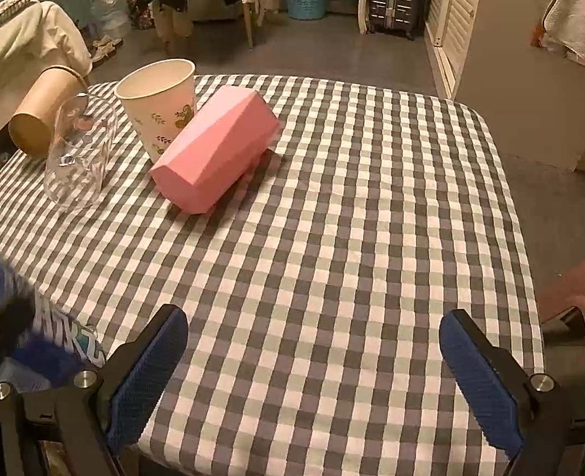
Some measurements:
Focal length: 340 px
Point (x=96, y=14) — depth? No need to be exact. 1.9m
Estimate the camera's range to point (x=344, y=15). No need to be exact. 2.1m
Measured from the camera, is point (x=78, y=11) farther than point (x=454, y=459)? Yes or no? Yes
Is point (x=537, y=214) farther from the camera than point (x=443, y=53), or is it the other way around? Point (x=443, y=53)
